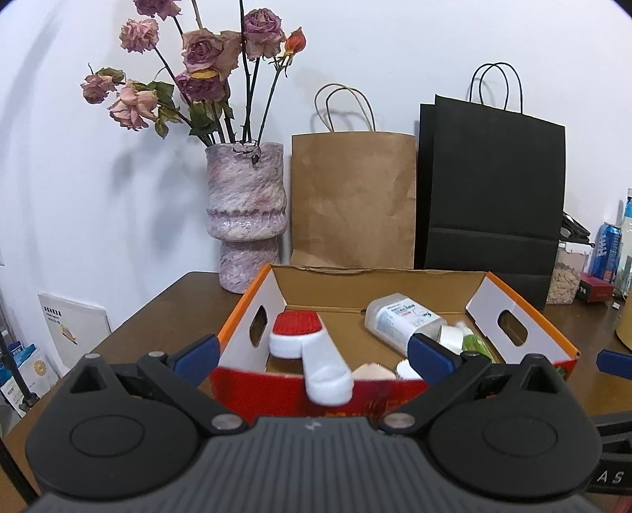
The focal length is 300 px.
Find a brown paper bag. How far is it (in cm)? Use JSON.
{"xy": [352, 182], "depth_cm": 44.1}
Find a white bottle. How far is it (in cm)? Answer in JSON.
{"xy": [394, 317], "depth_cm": 31.8}
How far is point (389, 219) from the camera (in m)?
0.437
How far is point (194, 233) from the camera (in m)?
0.567
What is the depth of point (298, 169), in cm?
46.9
